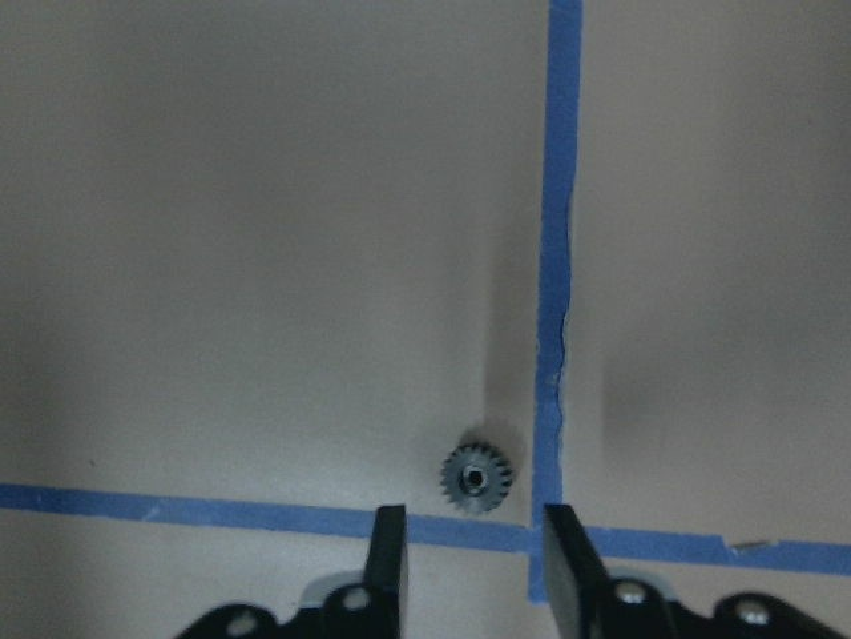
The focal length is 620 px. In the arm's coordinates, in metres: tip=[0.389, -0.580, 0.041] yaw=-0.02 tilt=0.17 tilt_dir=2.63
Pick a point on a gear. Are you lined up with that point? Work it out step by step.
Gear: pixel (476, 473)
Going straight down, the gripper lands at: (485, 495)
Offset right in the image ~ -0.003 m
Offset up in the image ~ 0.008 m
Image right, in the arm's axes = (cos(yaw), sin(yaw)) = (cos(-0.02), sin(-0.02)) = (1.000, -0.020)
Image up, in the arm's axes = (-sin(yaw), cos(yaw)) = (0.020, 1.000)
Move = offset right * image right + offset up * image up = -0.003 * (1.000, -0.020) + 0.008 * (0.020, 1.000) = (-0.003, 0.008) m
New position = tip + move = (0.389, -0.580) + (-0.003, 0.008) = (0.386, -0.572) m
Distance to move = sqrt((-0.003)**2 + 0.008**2) = 0.009 m
Lined up (within 0.02 m)? 0.009 < 0.02, so yes
